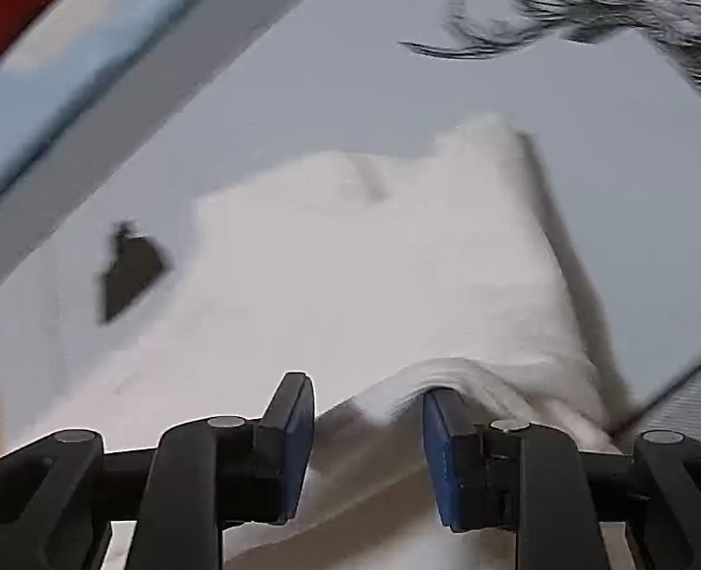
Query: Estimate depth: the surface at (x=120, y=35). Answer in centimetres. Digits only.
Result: 48.9
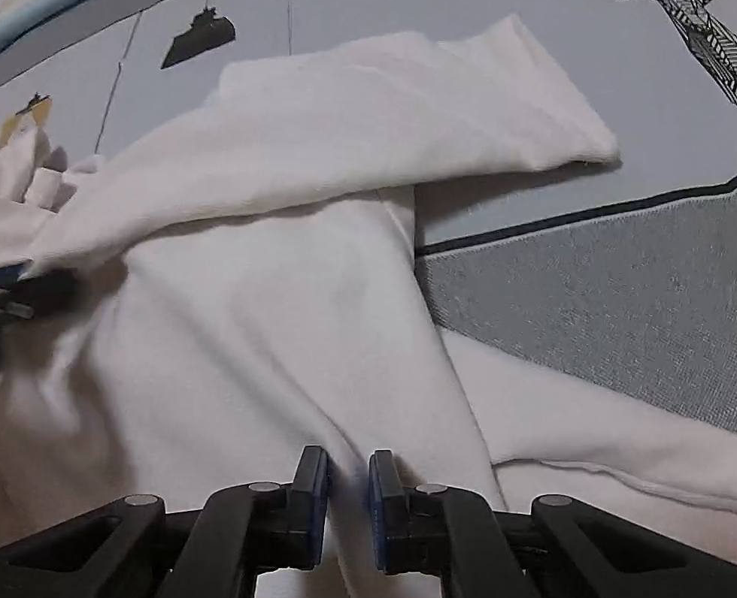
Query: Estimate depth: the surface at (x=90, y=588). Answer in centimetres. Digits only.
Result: 5.7
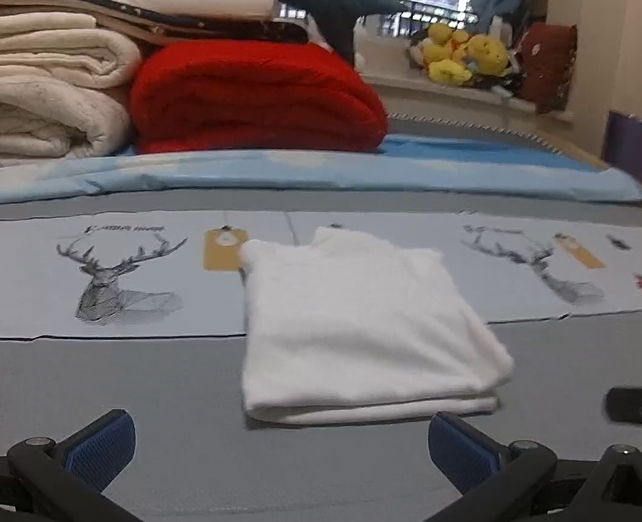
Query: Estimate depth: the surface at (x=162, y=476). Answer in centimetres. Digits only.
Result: 28.8
